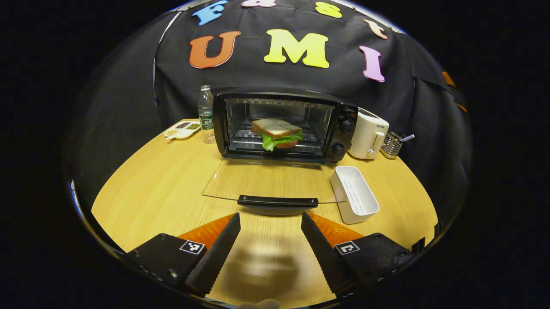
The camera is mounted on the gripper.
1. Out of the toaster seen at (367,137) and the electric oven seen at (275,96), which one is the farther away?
The toaster
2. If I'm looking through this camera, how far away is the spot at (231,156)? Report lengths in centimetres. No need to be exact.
33 centimetres
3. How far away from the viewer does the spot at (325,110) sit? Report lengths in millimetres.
302 millimetres
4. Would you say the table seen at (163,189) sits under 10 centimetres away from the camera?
Nope
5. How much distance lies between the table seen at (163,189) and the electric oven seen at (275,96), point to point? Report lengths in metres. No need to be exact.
0.35 metres
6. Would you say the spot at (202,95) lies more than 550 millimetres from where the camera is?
Nope
